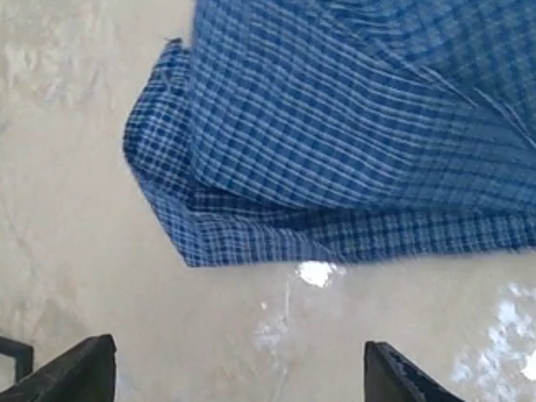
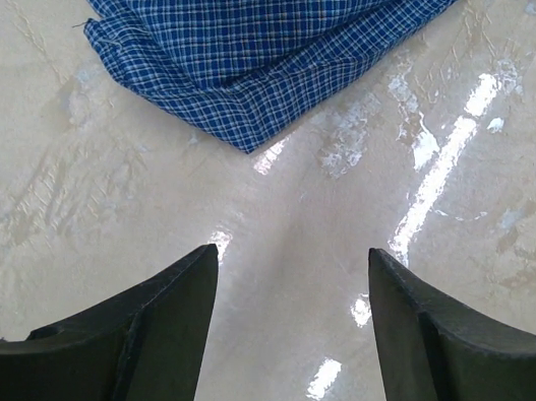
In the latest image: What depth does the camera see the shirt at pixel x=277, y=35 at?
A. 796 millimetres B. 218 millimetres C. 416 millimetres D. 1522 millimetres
B. 218 millimetres

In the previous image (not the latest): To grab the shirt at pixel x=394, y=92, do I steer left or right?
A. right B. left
A. right

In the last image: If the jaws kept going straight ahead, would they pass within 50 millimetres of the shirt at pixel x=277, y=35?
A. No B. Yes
B. Yes

